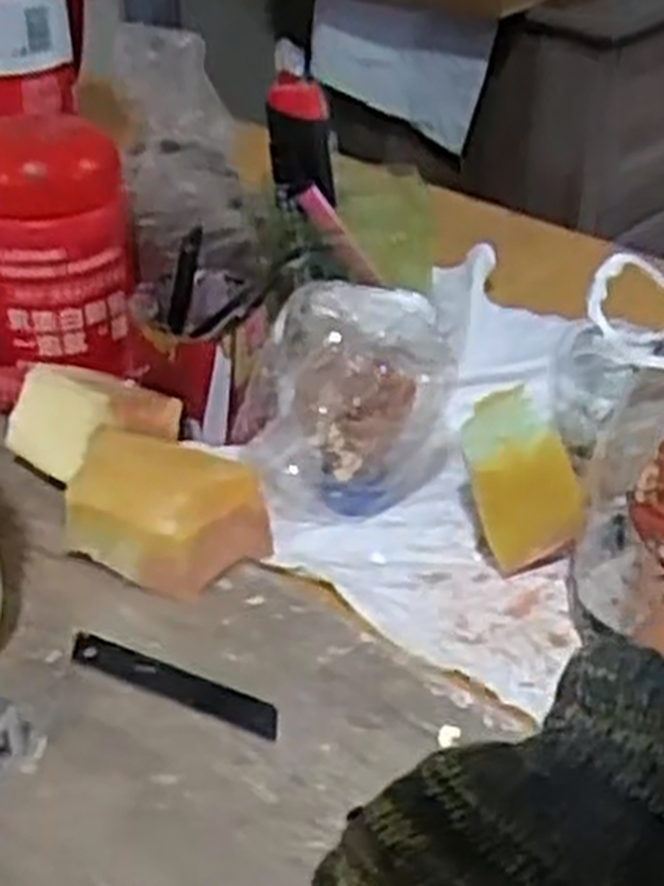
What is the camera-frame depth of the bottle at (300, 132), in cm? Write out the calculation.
Opposite edges: (282, 39), (294, 199)
Physical size across the view ≈ 8.7 cm
Size in the image = √((294 − 282)² + (199 − 39)²) = 160 px
Focal length ≈ 1230 px
Depth = focal length × physical size / size in the image = 1230 × 8.7 / 160 = 66.9 cm
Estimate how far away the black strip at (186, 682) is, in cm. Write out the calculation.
Opposite edges: (73, 643), (278, 726)
Physical size across the view ≈ 8.9 cm
Size in the image = √((278 − 73)² + (726 − 643)²) = 221 px
Depth = focal length × physical size / size in the image = 1230 × 8.9 / 221 = 49.5 cm
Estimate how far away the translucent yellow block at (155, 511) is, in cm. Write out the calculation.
Opposite edges: (65, 511), (268, 511)
Physical size across the view ≈ 9.2 cm
Size in the image = 268 − 65 = 203 px
Depth = focal length × physical size / size in the image = 1230 × 9.2 / 203 = 55.7 cm
